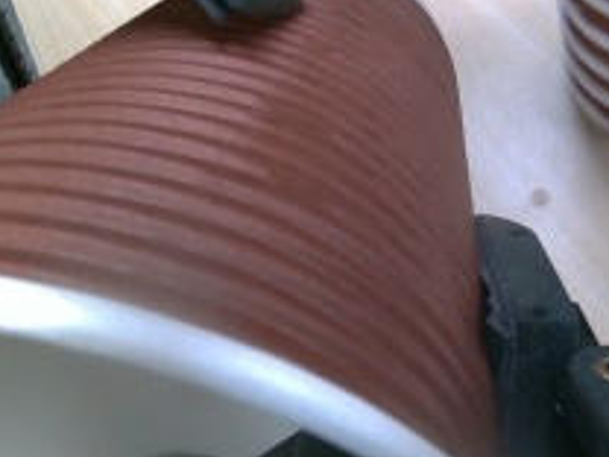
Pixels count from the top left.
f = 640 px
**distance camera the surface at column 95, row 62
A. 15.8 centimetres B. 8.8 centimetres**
B. 8.8 centimetres

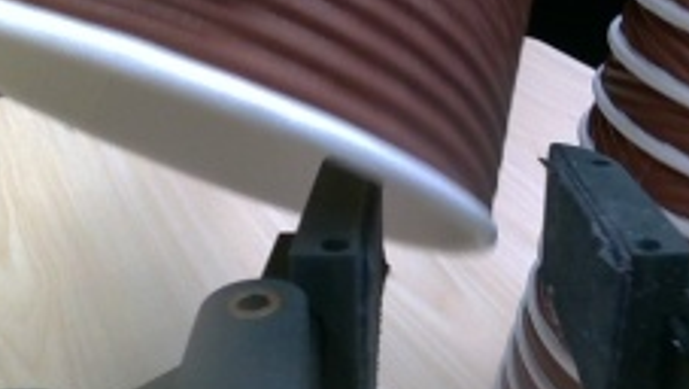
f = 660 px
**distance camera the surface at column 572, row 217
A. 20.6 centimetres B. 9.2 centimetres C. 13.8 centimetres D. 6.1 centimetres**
B. 9.2 centimetres

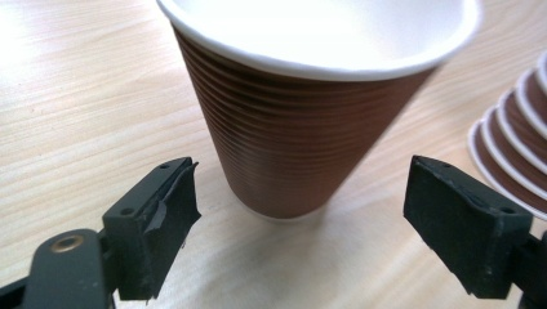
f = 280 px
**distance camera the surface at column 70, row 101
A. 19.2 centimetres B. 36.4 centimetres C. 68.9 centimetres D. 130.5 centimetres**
A. 19.2 centimetres

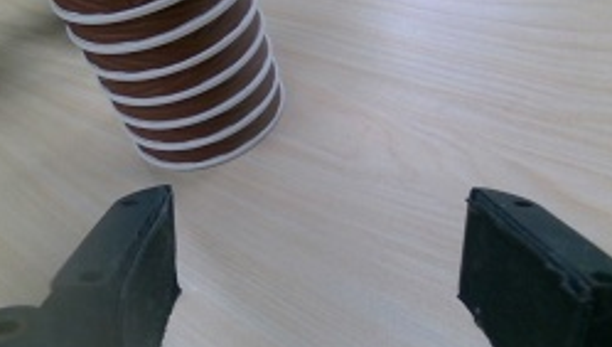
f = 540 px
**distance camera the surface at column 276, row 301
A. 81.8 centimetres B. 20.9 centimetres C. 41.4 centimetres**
B. 20.9 centimetres

